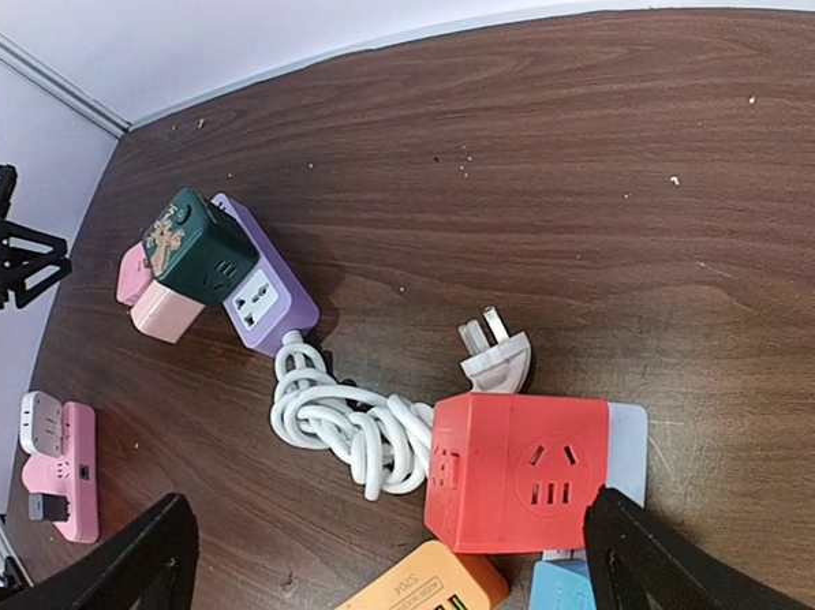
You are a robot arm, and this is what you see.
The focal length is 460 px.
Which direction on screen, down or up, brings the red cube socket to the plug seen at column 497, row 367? up
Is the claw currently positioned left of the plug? yes
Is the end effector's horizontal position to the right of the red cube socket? no
